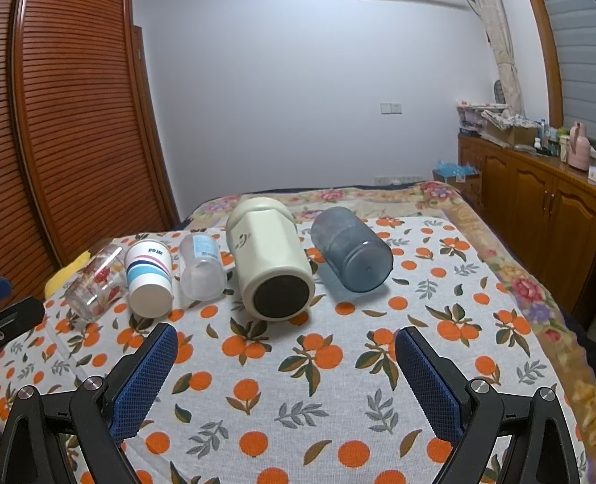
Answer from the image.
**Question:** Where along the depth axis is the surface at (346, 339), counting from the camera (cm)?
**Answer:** 23.6

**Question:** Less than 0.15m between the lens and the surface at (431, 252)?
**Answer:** No

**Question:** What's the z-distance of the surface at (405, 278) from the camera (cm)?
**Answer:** 30.5

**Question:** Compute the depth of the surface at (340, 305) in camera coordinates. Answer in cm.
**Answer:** 27.9

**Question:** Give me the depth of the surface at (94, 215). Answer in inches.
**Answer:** 33.2

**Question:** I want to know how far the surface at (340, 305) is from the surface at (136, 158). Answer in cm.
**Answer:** 125.0

